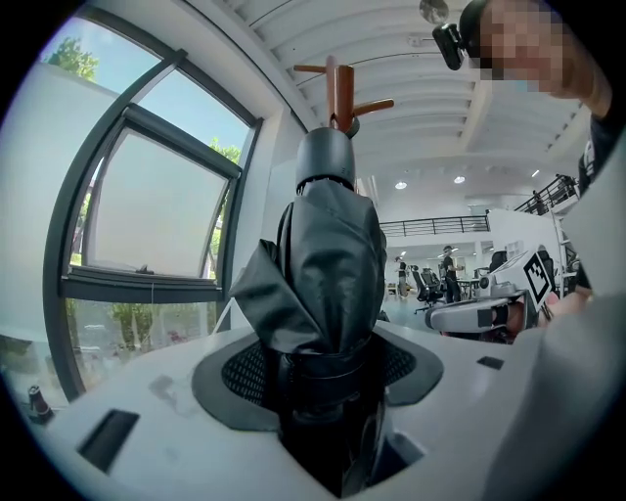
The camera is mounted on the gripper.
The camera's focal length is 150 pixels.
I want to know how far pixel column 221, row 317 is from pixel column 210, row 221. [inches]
about 26.8 in

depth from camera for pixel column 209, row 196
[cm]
about 86.5 cm

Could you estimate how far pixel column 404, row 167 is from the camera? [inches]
about 69.5 in

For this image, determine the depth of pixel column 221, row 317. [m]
about 0.536 m

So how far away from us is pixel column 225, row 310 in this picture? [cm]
about 55.8 cm

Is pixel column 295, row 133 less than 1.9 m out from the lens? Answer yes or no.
yes

